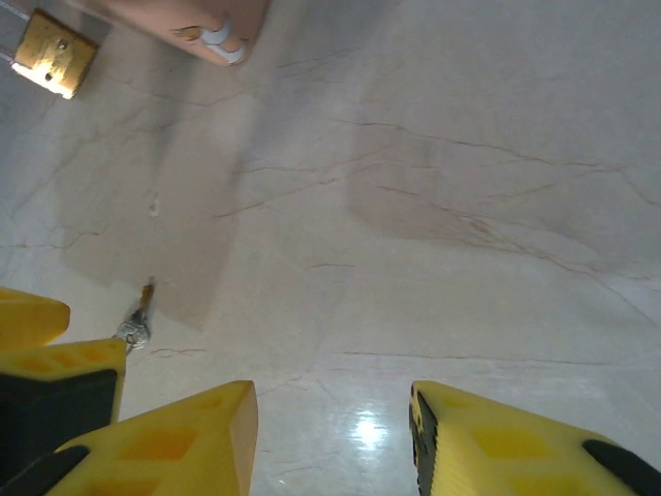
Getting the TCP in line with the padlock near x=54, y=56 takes 5 inches left and 3 inches up.
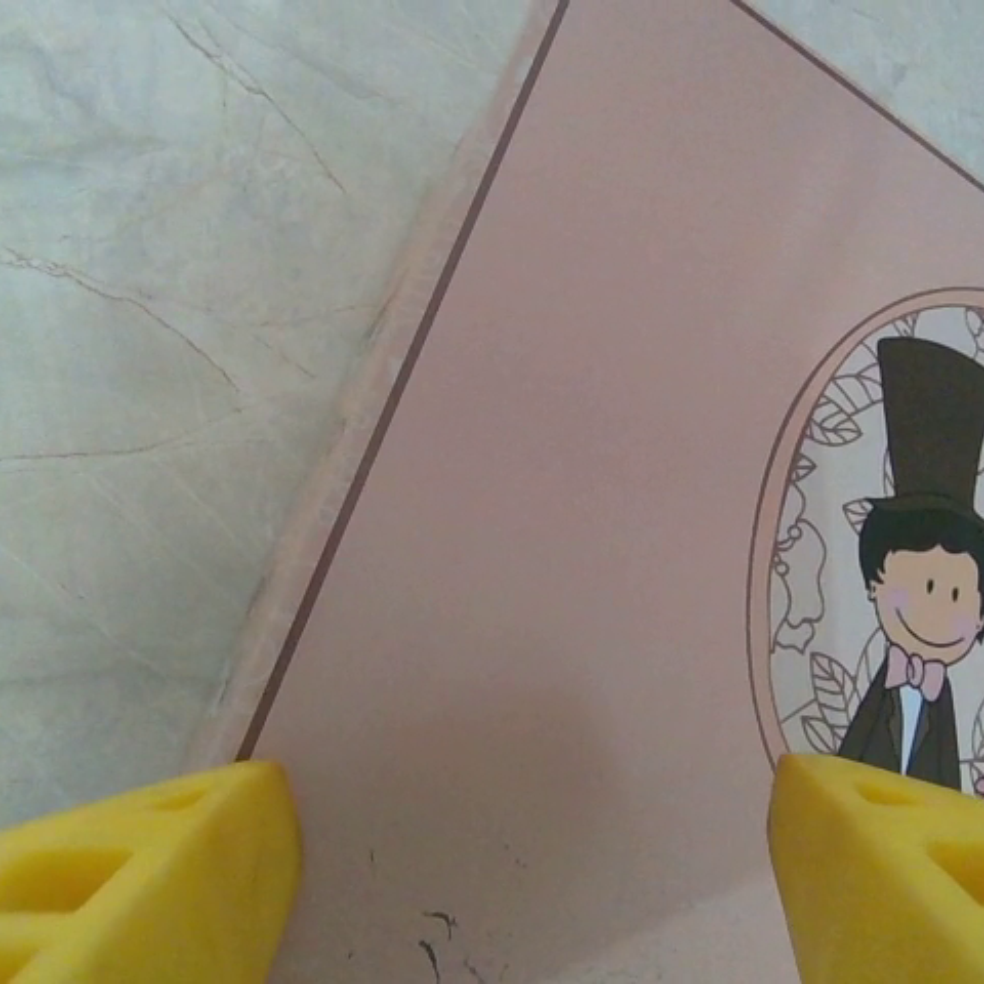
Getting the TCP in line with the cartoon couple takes 3 inches right and 0 inches up.
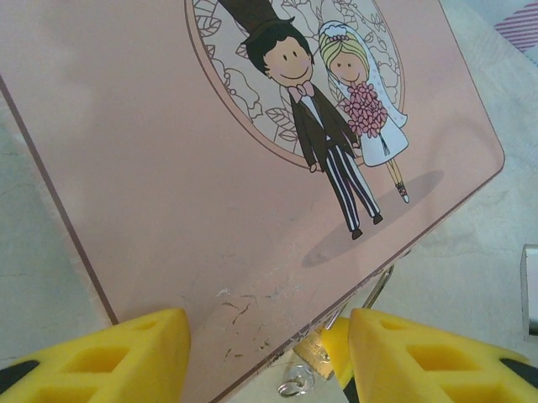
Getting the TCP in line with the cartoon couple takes 0 inches right and 3 inches up.
